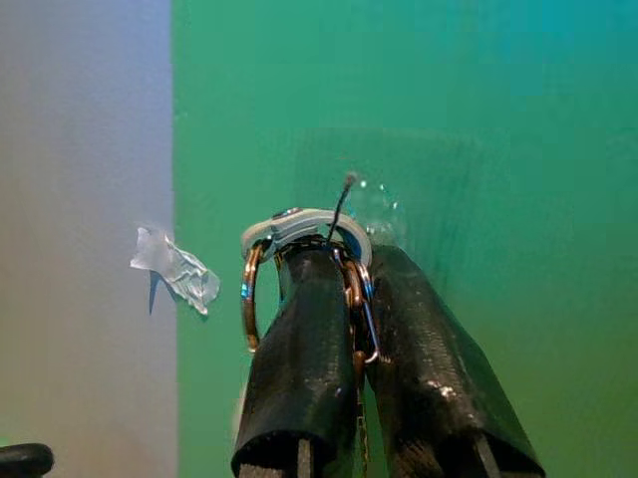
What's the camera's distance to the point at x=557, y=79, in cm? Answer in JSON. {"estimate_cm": 8.4}
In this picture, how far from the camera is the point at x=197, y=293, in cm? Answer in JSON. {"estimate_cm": 17.5}
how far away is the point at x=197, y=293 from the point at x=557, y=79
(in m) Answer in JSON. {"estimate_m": 0.149}
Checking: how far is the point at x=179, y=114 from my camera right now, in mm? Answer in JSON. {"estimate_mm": 158}
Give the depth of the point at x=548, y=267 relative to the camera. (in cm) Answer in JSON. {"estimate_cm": 9.2}
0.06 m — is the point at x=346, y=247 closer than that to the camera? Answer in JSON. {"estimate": false}
